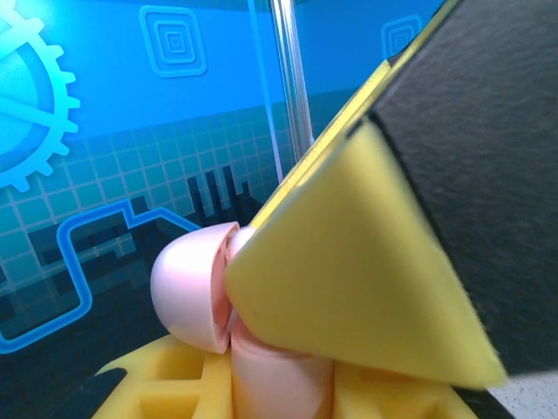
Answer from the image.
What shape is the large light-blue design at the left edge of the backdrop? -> A toothed gear wheel
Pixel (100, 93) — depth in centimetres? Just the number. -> 52.1
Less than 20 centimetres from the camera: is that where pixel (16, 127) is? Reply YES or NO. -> NO
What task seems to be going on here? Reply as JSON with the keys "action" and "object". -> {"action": "holding or moving with a gripper", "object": "smooth, rounded pink item"}
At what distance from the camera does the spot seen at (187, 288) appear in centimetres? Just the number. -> 6.5
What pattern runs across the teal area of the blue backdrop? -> It has a grid of thin, lighter lines forming small squares.
